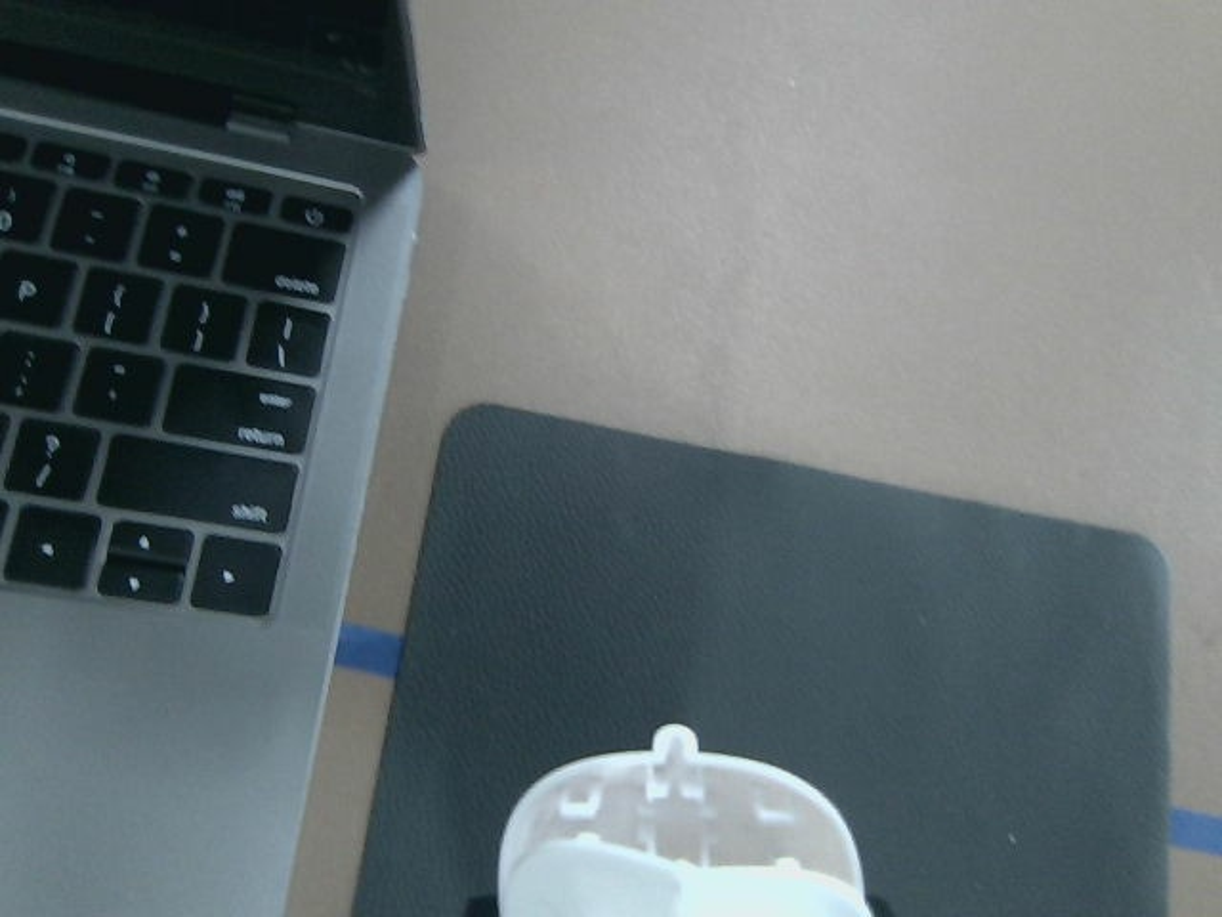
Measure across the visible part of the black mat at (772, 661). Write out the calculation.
Physical size ≈ 20.8 cm
Opposite edges: (400, 661), (1169, 661)
Size in the image = 1169 - 400 = 769 px
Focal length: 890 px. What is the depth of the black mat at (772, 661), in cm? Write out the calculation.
Depth = focal length × physical size / size in the image = 890 × 20.8 / 769 = 24.1 cm
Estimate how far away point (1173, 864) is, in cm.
23.5
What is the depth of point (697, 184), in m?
0.247
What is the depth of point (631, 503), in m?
0.226
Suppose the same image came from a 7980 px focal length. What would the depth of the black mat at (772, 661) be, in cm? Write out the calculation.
Depth = focal length × physical size / size in the image = 7980 × 20.8 / 769 = 215.8 cm
